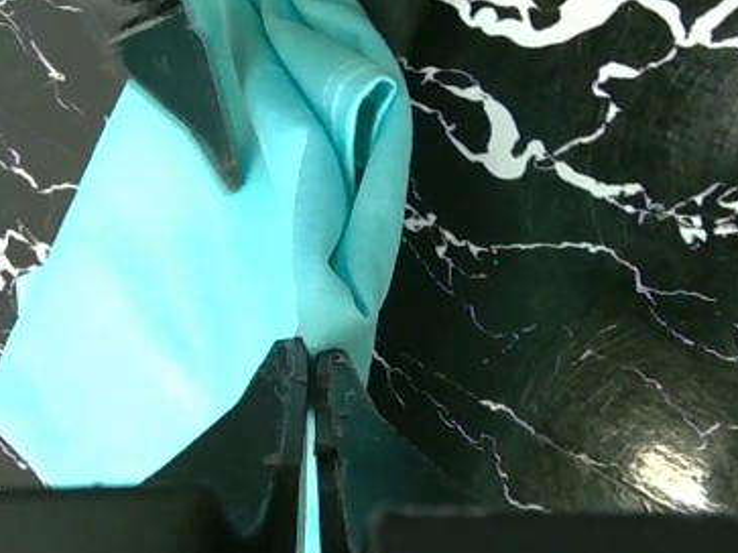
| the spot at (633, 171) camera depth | 0.23 m |
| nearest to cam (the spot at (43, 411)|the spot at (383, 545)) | the spot at (383, 545) |
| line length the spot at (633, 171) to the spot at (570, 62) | 0.04 m |
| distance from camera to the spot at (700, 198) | 0.22 m |
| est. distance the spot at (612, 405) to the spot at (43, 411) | 0.22 m |
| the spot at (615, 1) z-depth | 0.23 m |
